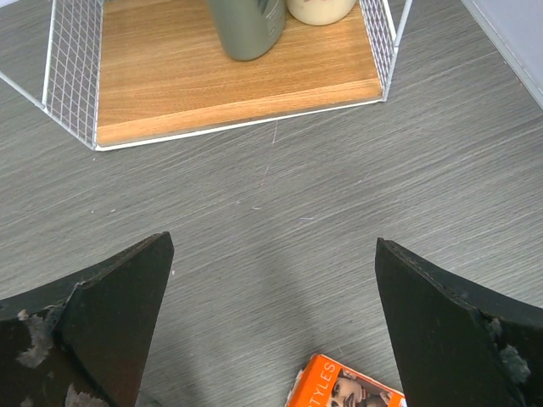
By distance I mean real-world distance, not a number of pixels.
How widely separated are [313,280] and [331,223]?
0.05m

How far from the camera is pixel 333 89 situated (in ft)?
1.17

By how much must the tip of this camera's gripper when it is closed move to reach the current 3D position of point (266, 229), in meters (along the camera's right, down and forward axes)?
(-0.004, 0.006, 0.187)

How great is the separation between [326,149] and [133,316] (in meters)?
0.27

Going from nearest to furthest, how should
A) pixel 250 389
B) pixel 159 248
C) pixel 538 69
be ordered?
pixel 159 248, pixel 250 389, pixel 538 69

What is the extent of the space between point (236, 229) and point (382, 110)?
18.2cm

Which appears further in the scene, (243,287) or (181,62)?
(181,62)

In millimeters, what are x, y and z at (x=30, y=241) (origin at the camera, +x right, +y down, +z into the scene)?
(-239, 37, 365)

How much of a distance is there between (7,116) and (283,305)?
377 millimetres

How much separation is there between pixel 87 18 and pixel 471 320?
474 millimetres

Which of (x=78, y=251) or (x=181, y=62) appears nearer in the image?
(x=78, y=251)

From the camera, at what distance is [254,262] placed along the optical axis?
32.8 cm

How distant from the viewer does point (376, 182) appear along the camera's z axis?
1.099ft

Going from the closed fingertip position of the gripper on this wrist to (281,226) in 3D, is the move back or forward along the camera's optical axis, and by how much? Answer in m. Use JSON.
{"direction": "forward", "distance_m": 0.185}

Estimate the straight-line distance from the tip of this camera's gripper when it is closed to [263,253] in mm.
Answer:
182

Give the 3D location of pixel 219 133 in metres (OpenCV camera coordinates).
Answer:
(-0.053, -0.071, 0.373)

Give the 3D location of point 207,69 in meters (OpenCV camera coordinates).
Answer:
(-0.067, -0.141, 0.385)

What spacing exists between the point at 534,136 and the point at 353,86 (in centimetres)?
17.2

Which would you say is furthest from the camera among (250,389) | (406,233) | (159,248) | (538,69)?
(538,69)

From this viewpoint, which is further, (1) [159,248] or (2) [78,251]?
(2) [78,251]

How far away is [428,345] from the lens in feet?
0.32

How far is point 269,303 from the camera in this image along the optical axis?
1.035 feet

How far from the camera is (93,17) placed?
429mm

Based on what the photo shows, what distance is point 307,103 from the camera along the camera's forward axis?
35.9cm

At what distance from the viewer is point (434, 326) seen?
0.306 ft

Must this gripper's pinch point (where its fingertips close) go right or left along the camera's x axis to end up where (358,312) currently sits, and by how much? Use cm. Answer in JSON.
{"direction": "right", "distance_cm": 7.2}

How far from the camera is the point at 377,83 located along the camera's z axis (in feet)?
1.16
